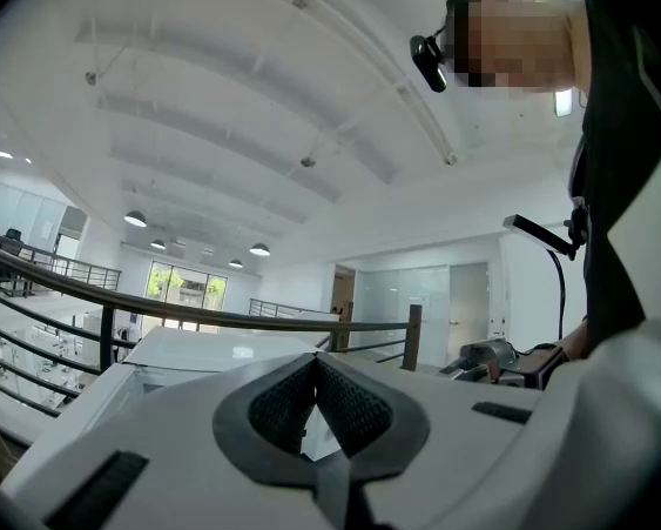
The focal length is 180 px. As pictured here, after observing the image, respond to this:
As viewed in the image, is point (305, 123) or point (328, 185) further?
point (328, 185)

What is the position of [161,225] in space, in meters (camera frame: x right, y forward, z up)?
(-6.038, 4.729, 1.446)

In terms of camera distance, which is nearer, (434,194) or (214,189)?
(434,194)

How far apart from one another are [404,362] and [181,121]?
538.5 cm

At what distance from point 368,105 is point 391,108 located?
333 mm

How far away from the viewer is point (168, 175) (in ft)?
9.848

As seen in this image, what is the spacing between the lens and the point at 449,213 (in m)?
2.439

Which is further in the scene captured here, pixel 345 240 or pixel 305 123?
pixel 345 240

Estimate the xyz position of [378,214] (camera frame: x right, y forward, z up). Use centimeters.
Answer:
(96.7, 343.3, 100.6)

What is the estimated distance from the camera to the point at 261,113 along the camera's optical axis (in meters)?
2.193

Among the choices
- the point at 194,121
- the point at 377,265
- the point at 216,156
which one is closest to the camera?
the point at 194,121

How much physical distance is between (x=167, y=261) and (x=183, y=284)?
1.063 m

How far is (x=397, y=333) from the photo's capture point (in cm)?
449.6

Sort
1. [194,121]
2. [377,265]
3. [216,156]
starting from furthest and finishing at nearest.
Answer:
1. [377,265]
2. [216,156]
3. [194,121]

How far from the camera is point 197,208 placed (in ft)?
14.353

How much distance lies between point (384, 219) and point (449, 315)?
2787 mm

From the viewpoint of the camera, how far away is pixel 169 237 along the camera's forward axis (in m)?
4.893

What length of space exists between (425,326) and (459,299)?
1.060 metres

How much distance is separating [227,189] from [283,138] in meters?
2.193

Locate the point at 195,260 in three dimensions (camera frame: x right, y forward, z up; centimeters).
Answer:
(-492.2, 547.4, 16.7)

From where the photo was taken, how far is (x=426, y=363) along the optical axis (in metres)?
3.819

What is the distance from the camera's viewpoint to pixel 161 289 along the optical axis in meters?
4.823

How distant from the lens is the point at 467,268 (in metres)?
3.702
